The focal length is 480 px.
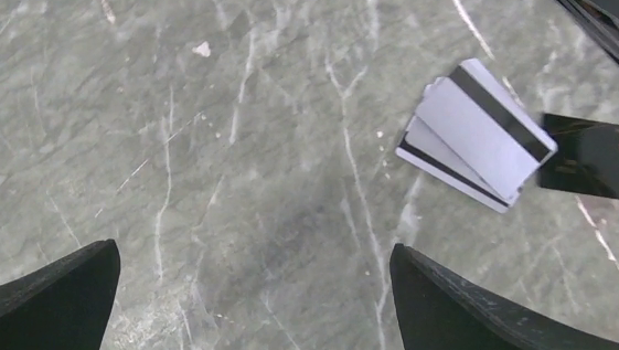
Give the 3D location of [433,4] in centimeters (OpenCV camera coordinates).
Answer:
(8.9, -12.3, 35.8)

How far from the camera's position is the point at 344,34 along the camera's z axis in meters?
0.35

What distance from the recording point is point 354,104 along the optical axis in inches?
13.33

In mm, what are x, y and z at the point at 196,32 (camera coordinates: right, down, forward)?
(-80, -100, 334)

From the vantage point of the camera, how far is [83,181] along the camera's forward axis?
0.31 meters

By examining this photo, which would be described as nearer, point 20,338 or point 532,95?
point 20,338

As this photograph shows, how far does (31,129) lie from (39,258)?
0.287 feet

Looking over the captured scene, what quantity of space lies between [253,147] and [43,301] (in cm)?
23.4

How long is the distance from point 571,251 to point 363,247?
0.14 m

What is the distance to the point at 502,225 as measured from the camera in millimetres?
336

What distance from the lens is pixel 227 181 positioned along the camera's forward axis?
0.32 meters

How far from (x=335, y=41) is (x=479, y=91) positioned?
0.342ft

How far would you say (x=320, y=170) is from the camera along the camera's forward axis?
32.8 centimetres

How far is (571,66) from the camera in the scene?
14.26 inches

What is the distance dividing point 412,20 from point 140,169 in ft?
0.72

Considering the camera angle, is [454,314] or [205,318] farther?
[205,318]

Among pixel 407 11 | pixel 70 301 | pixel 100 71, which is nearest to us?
pixel 70 301

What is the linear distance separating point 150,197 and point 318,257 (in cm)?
11.9

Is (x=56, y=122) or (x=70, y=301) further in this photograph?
(x=56, y=122)

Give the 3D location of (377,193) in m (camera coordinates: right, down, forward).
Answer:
(0.046, 0.013, 0.330)

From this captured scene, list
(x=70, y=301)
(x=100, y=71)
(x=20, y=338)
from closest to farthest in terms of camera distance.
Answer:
(x=20, y=338) < (x=70, y=301) < (x=100, y=71)

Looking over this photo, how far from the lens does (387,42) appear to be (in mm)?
349

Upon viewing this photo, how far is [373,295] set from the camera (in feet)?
1.04
